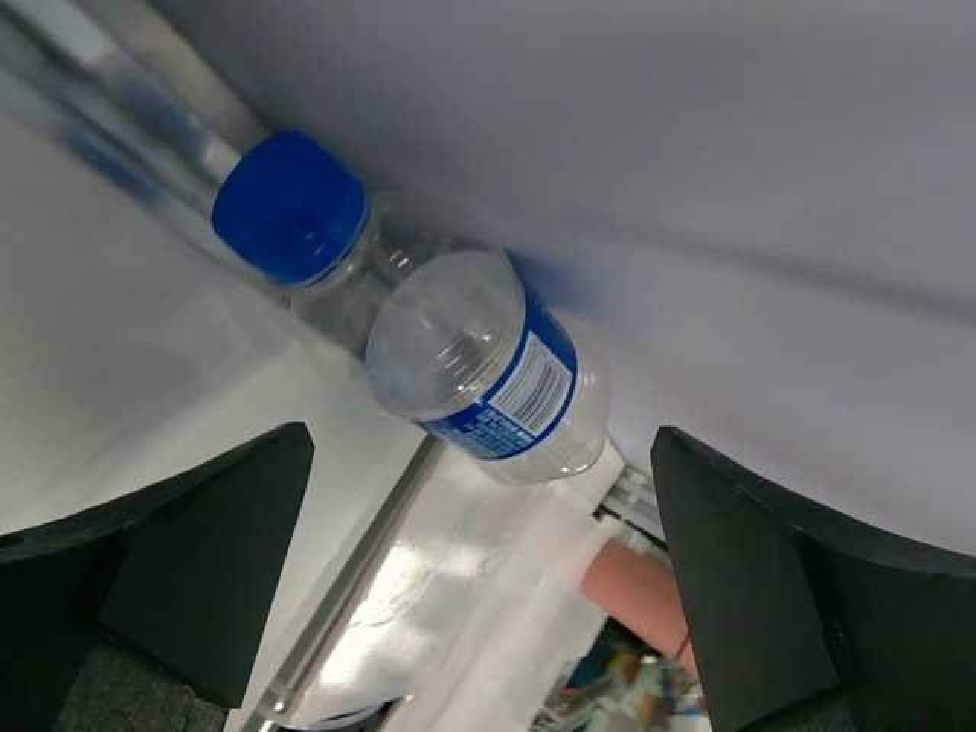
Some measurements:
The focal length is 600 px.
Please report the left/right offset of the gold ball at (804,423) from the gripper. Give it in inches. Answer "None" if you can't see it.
None
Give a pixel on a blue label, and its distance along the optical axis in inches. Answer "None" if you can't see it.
(511,389), 6.7 in
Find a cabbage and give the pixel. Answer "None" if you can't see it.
None
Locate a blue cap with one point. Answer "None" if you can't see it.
(290,206)
